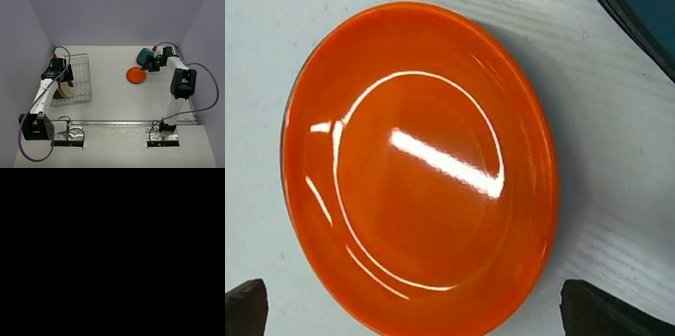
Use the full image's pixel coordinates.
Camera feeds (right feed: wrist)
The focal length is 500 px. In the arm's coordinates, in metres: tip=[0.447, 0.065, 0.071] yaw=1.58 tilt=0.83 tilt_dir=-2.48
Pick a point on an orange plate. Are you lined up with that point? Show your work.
Orange plate: at (418, 174)
Where the gripper would land if lowered vertically: (504, 241)
Error right in the picture ≈ -0.046 m
Error up in the picture ≈ 0.024 m
Picture right, in the arm's axes = (cos(yaw), sin(yaw)) = (cos(1.58), sin(1.58)) = (-0.009, 1.000)
Picture up, in the arm's axes = (-sin(yaw), cos(yaw)) = (-1.000, -0.009)
Move = error right × picture right + error up × picture up = -0.046 × (-0.009, 1.000) + 0.024 × (-1.000, -0.009) = (-0.024, -0.046) m
Target = tip + move = (0.447, 0.065) + (-0.024, -0.046) = (0.423, 0.019) m
Length of the move = √((-0.024)² + (-0.046)²) = 0.052 m
Lined up (within 0.02 m)? 0.052 ≥ 0.02, so no
